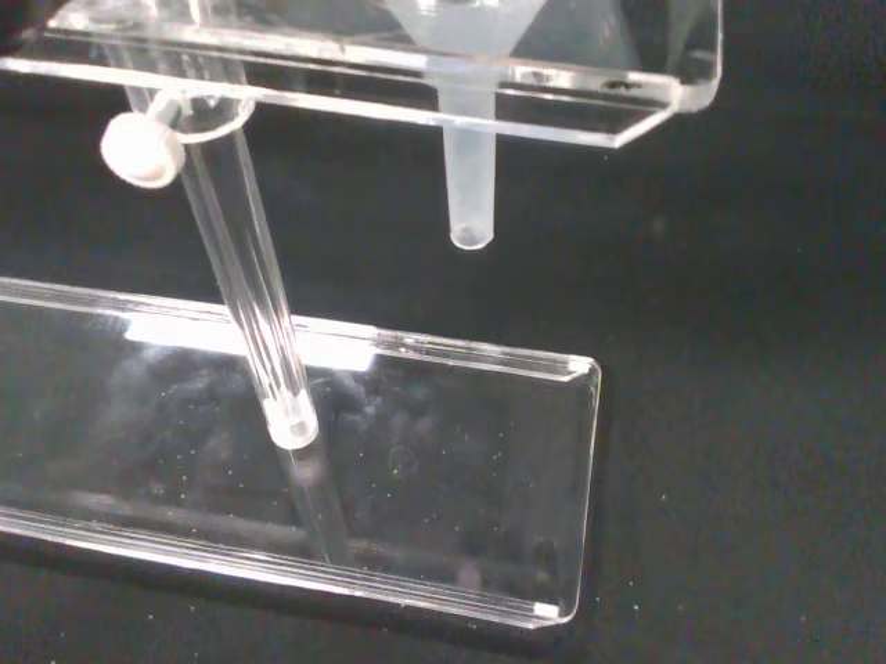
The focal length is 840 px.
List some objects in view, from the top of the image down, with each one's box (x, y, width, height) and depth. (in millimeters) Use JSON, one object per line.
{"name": "translucent plastic funnel", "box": [385, 0, 160, 250], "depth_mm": 124}
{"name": "clear acrylic rack", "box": [0, 0, 721, 628], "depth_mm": 288}
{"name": "clear plastic tube", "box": [181, 130, 137, 320], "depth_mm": 189}

